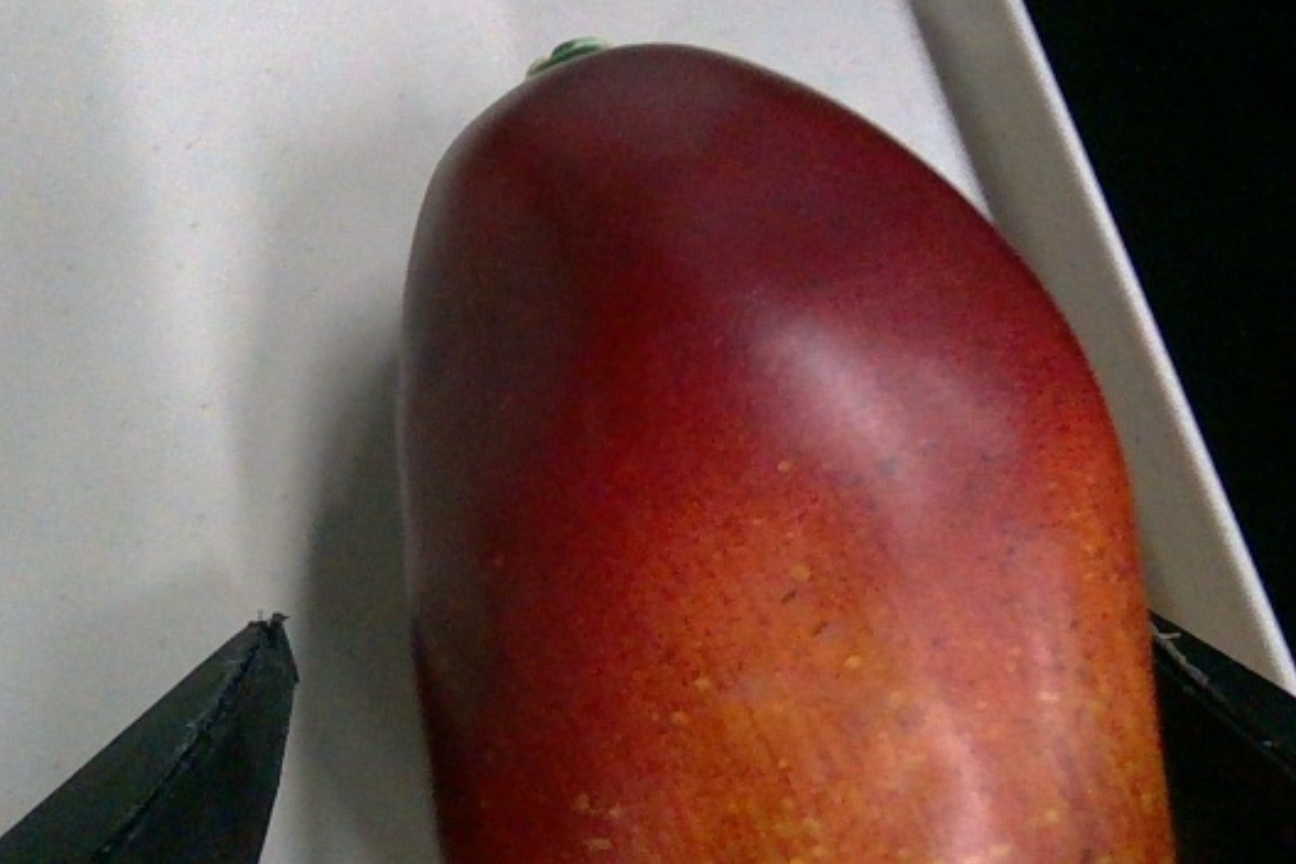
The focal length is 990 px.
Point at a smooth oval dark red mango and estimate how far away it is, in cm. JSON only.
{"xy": [784, 668], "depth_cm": 6.2}
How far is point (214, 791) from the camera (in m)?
0.083
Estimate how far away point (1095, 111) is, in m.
0.133
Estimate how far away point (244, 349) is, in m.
0.121
